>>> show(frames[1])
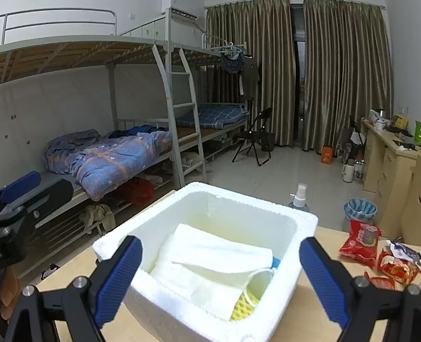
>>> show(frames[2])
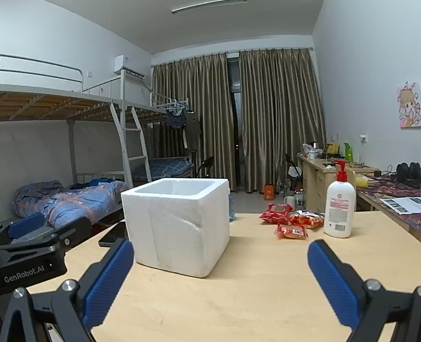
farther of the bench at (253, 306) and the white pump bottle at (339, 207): the white pump bottle
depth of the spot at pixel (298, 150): 3.50 metres
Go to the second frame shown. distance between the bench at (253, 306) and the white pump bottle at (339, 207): 0.33 metres
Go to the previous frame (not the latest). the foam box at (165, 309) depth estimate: 0.12 metres
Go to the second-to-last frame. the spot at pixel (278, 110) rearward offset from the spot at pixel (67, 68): 1.70 metres
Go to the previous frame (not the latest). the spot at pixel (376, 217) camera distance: 1.31 metres
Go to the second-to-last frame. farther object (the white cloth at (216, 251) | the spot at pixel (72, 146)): the spot at pixel (72, 146)
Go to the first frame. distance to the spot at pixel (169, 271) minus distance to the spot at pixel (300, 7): -2.29 metres
